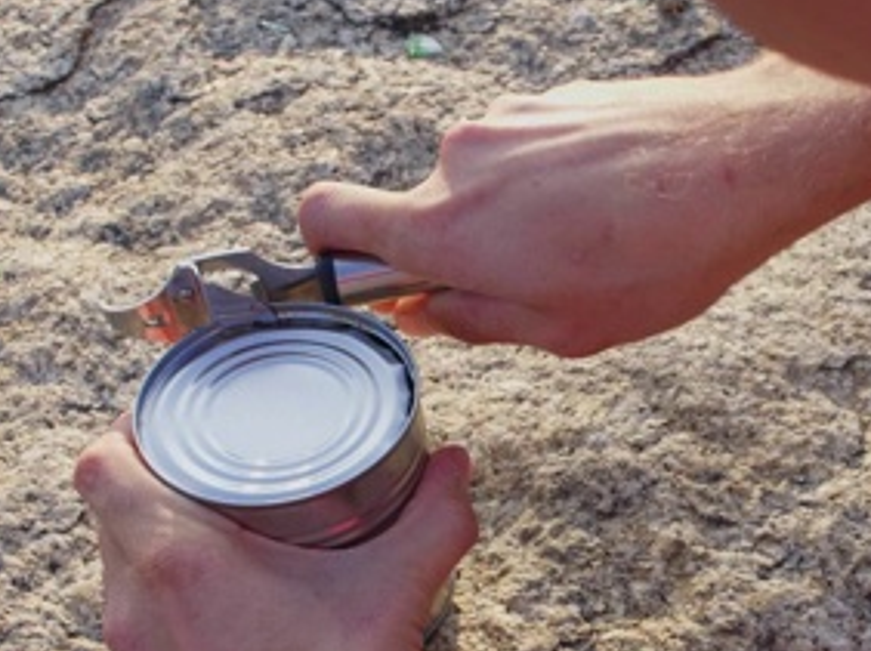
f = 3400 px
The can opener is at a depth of 0.99 metres.
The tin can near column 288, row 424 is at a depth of 0.94 metres.
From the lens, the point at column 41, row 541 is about 1.06 metres away.
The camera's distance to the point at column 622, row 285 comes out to 1.01 metres.
